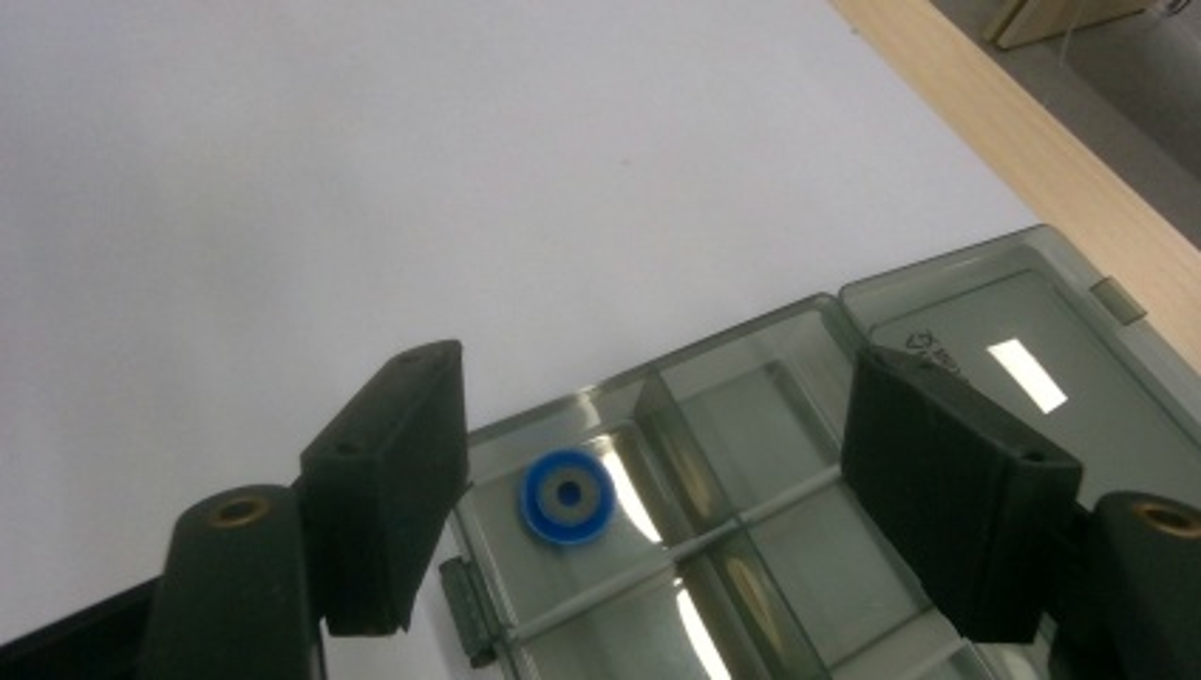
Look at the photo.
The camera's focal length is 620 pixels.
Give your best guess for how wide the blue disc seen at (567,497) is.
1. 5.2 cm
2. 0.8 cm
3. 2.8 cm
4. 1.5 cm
3
